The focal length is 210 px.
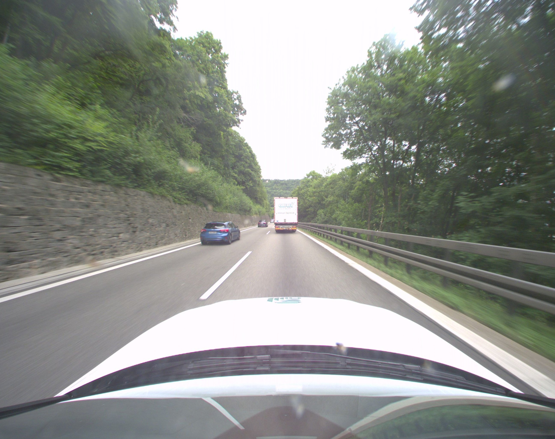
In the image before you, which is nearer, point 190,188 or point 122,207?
point 122,207

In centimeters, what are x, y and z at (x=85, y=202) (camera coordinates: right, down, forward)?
(-714, -59, 757)

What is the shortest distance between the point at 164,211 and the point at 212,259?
6426 millimetres

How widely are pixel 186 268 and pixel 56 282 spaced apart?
9.90 feet

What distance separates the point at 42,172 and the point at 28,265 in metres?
2.85

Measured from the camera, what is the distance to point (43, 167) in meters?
6.84

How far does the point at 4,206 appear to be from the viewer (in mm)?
5275

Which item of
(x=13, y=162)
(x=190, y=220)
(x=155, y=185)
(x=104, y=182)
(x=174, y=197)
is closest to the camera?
(x=13, y=162)

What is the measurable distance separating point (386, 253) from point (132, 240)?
33.9 ft

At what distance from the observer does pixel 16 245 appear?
5.30m

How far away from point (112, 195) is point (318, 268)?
29.8 feet

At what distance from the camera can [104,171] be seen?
28.6 feet

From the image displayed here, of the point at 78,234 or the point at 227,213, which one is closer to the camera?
the point at 78,234

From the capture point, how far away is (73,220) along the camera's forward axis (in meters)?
6.95

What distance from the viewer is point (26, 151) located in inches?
248

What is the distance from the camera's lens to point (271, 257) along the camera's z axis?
8.52 m

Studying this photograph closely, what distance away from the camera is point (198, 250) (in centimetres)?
1127

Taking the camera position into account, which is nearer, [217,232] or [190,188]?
[217,232]

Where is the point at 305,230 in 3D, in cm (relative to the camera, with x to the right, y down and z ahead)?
(347, 167, 2933)

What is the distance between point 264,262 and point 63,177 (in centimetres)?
735

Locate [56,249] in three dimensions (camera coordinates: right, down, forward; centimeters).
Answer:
(-671, 91, 620)

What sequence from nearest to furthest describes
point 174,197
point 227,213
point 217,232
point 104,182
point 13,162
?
1. point 13,162
2. point 104,182
3. point 217,232
4. point 174,197
5. point 227,213

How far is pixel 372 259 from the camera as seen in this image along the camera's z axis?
756cm
